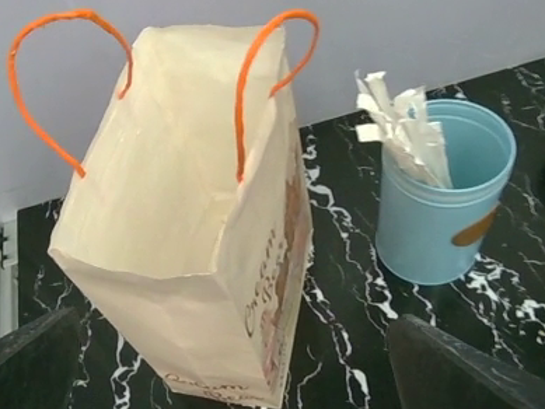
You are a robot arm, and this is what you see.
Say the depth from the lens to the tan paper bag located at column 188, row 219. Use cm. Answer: 55.8
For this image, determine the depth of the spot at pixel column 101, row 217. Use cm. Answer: 38.1
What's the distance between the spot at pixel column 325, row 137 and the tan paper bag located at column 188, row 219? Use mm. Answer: 235
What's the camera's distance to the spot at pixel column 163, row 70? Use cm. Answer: 44.9
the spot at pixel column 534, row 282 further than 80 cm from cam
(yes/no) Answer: no
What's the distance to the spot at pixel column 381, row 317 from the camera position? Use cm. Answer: 55.3
